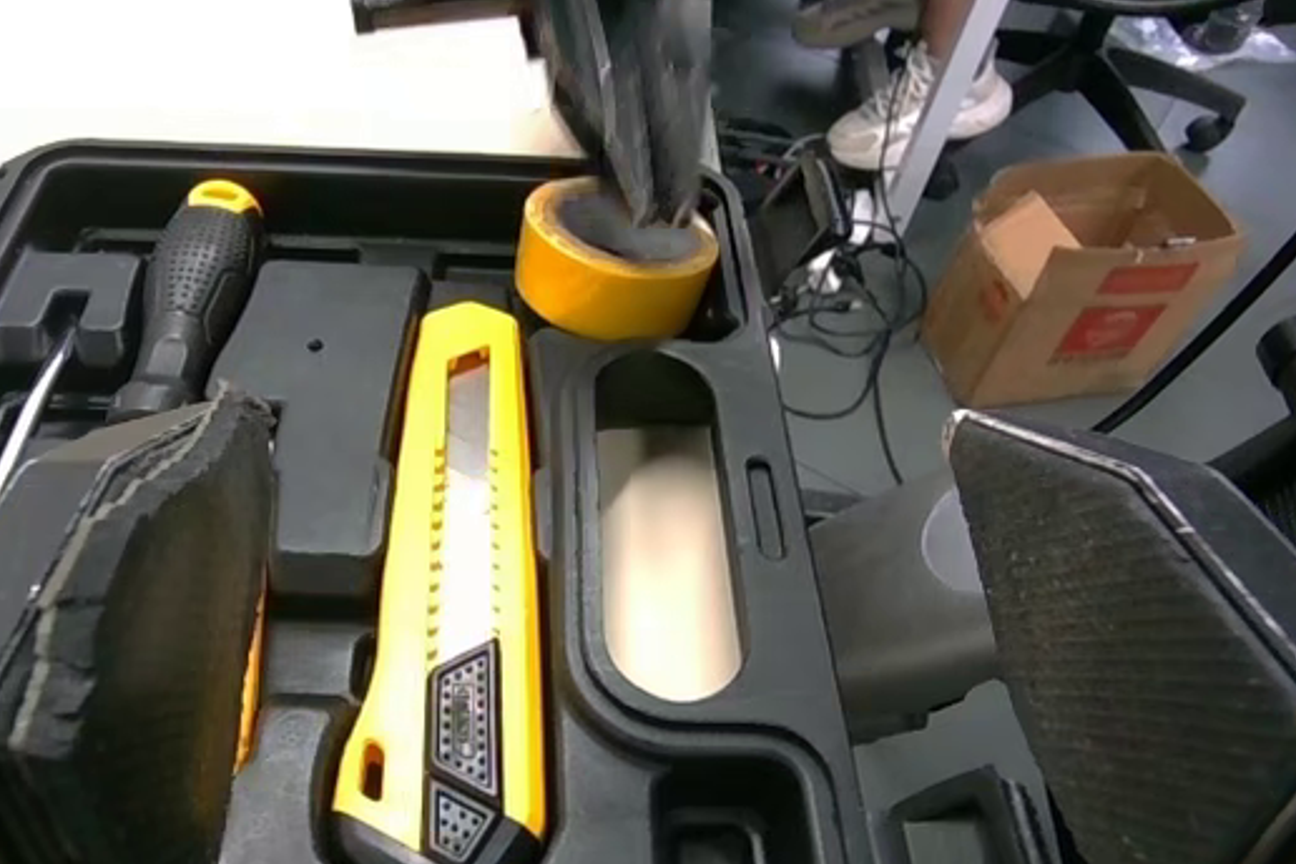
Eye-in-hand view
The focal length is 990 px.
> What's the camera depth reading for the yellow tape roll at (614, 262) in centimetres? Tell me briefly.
Depth: 22.1 cm.
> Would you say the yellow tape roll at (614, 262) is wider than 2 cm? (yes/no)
Yes.
